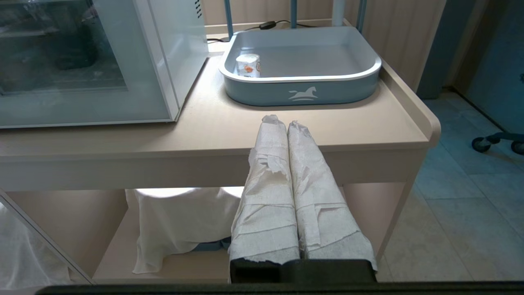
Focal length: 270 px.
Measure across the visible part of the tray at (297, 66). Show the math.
Physical span ≈ 33.1 cm
Edge pixels: (220, 70), (381, 63)
Span in pixels = sqrt((381 - 220)^2 + (70 - 63)^2) = 161 px
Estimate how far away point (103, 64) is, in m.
0.43
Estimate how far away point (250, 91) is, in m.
0.53
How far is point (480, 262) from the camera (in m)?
1.20
